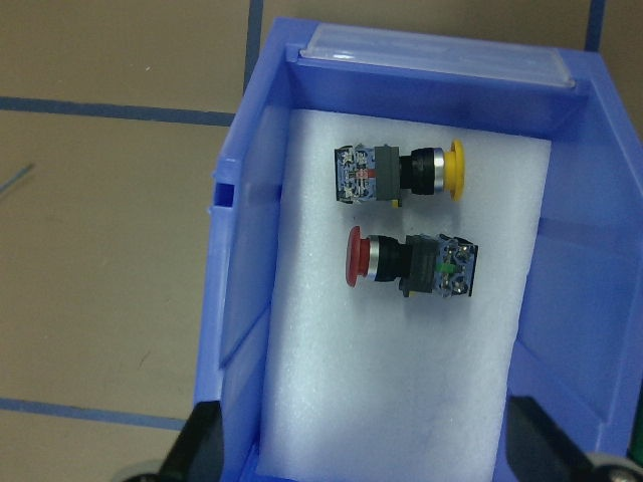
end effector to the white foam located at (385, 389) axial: 0.16 meters
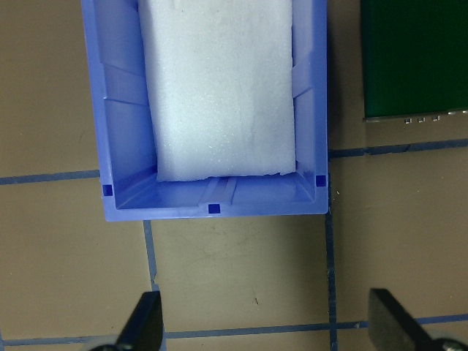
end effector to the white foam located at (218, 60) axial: 0.24 meters
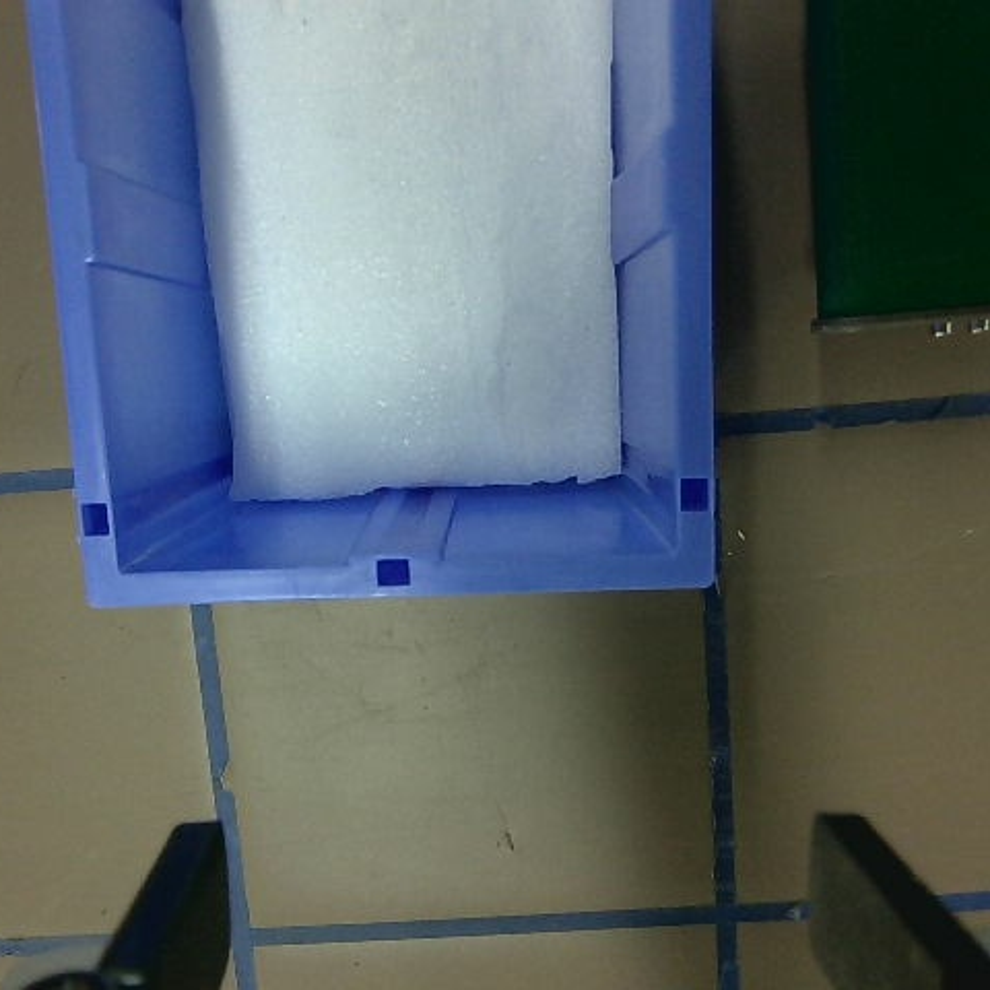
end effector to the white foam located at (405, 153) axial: 0.24 meters
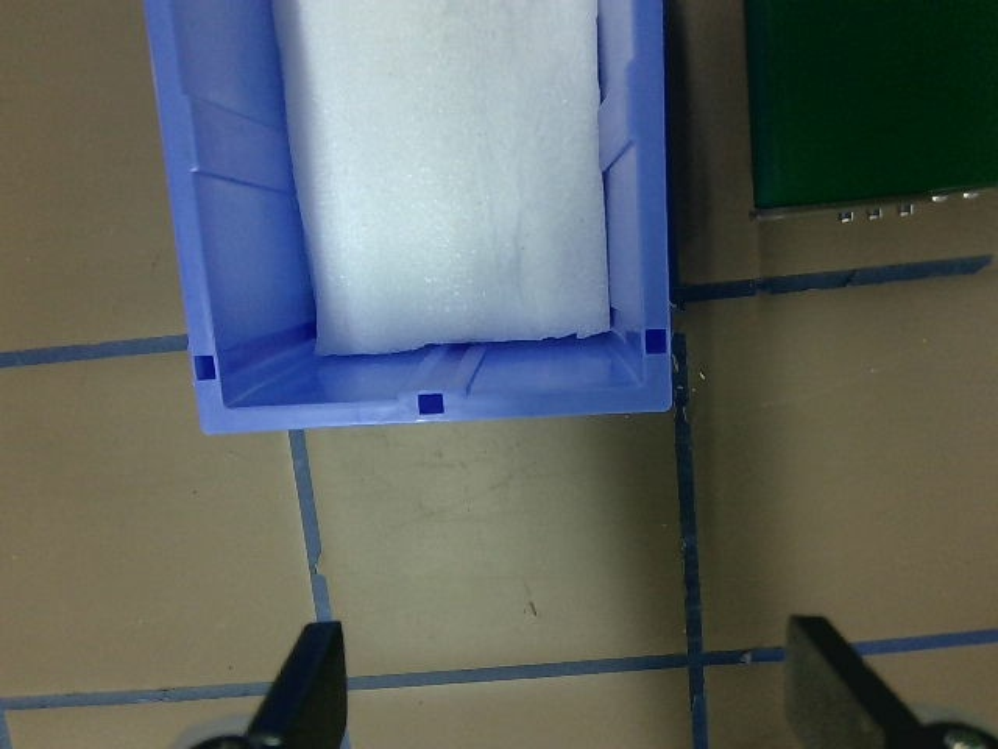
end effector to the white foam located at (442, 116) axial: 0.24 meters
